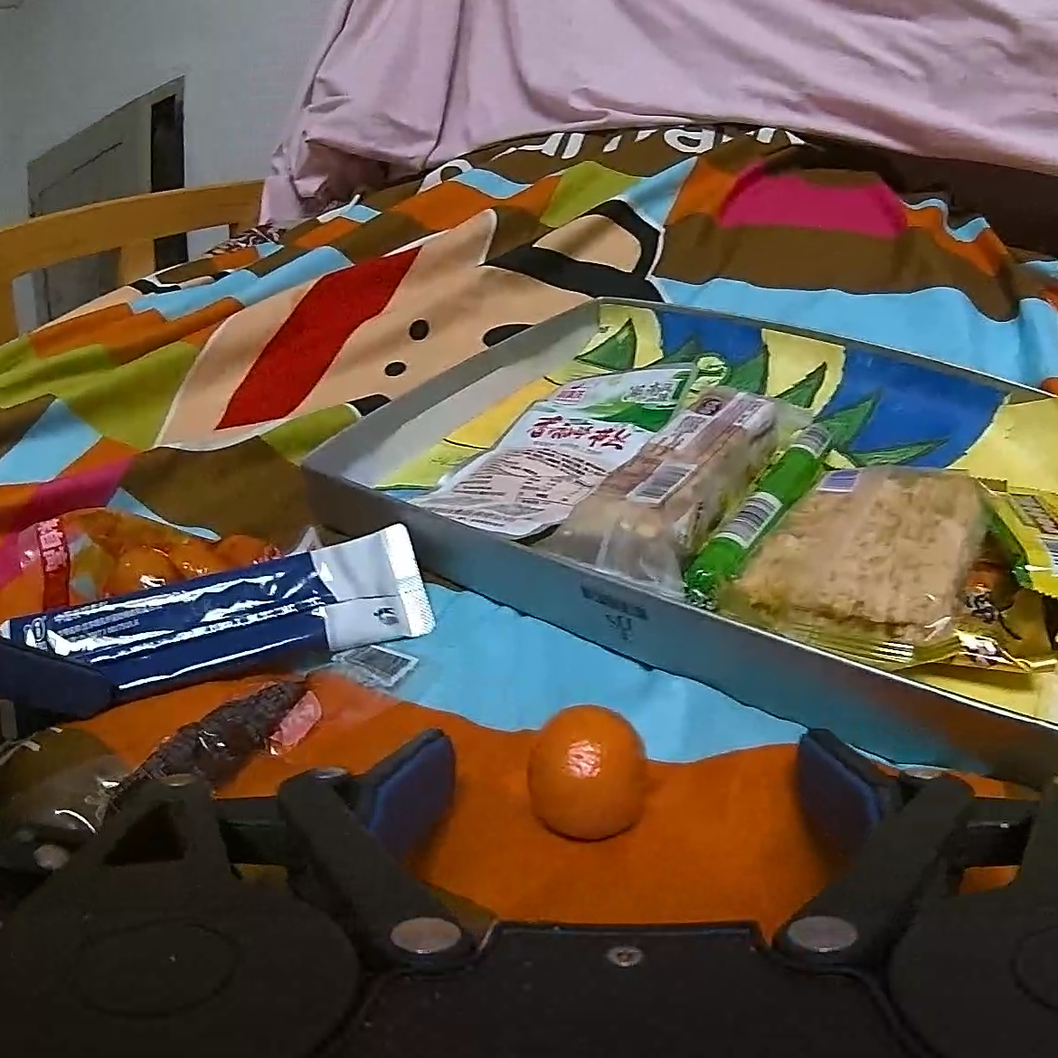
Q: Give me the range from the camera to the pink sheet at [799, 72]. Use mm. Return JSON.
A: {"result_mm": 486}
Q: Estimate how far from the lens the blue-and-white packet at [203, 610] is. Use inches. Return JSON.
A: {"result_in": 8.0}
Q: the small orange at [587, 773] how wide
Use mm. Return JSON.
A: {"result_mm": 30}
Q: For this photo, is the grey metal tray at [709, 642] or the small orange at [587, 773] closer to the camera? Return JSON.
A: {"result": "small orange"}
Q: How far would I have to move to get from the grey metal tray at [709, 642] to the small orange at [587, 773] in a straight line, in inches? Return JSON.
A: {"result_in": 2.2}
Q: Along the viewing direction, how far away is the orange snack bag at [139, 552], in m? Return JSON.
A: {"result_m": 0.218}
